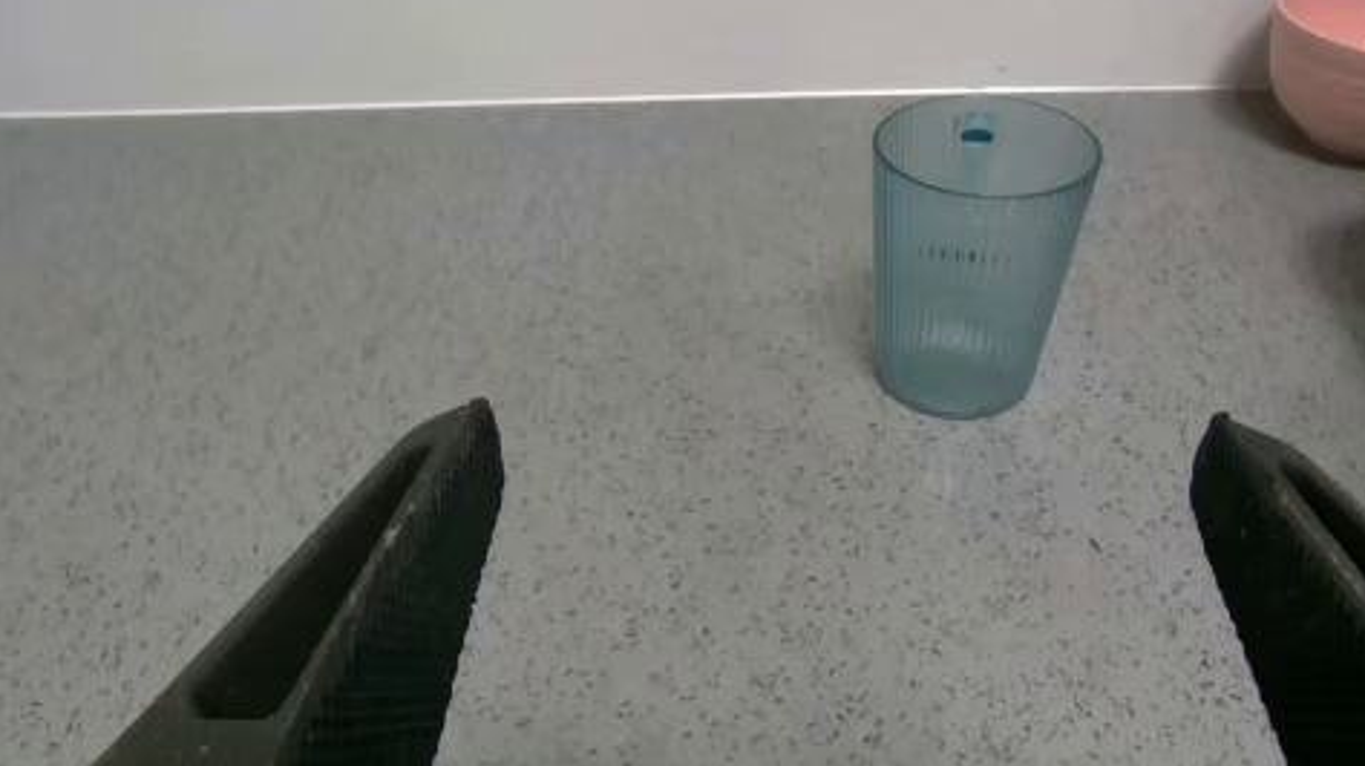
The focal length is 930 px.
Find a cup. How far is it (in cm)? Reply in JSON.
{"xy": [980, 251], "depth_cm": 33.4}
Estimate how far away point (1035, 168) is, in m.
0.387
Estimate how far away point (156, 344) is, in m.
0.451
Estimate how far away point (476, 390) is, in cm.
42.0
